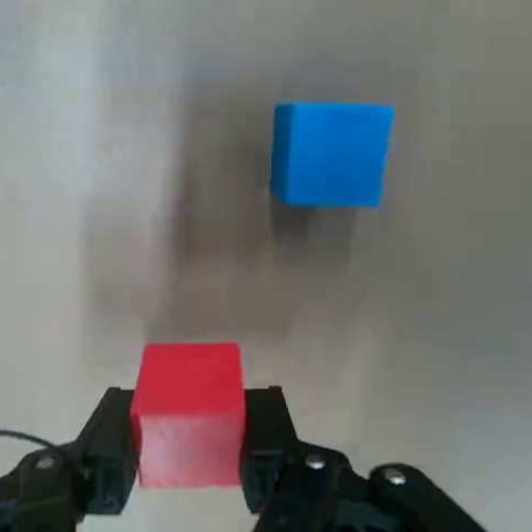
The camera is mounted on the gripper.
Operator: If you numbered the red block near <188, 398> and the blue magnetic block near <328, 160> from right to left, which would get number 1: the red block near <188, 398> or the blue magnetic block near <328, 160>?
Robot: the blue magnetic block
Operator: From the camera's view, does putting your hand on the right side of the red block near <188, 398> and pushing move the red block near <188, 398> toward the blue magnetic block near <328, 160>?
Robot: no
